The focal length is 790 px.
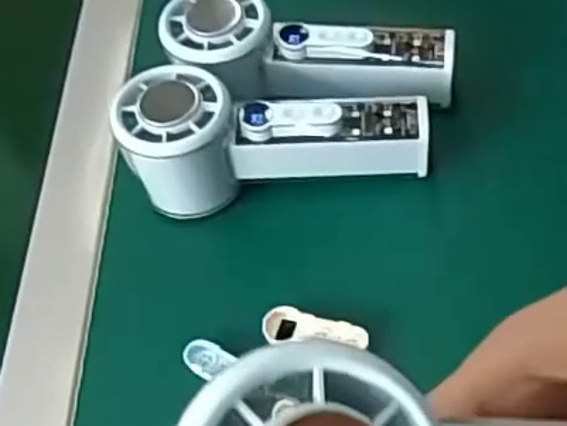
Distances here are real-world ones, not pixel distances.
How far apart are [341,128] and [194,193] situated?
0.083 m

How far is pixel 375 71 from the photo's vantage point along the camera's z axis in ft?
1.391

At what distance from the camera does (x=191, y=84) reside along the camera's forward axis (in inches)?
16.06

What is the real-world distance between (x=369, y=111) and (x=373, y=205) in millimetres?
54

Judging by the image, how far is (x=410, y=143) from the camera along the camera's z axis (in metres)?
0.392

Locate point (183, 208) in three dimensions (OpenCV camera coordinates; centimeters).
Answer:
(-5.1, -0.2, 42.0)

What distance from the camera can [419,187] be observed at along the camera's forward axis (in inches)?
16.43

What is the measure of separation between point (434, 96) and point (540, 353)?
250mm

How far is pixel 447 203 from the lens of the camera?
422mm

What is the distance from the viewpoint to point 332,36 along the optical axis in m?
0.425

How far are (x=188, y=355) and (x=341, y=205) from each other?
0.382ft

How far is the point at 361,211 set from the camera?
42.8 centimetres

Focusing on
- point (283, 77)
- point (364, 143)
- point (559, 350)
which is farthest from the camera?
point (283, 77)

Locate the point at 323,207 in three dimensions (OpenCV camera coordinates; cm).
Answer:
(2.2, -0.3, 42.8)

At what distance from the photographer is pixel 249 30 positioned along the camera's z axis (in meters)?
0.426

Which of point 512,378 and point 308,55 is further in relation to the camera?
point 308,55

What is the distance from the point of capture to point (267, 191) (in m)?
0.424

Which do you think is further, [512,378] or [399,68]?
[399,68]

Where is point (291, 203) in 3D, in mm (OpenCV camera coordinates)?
(5, -5, 428)

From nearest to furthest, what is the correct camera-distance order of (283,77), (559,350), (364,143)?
(559,350) → (364,143) → (283,77)

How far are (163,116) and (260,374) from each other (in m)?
0.258

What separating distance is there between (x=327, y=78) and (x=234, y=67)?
0.165 feet
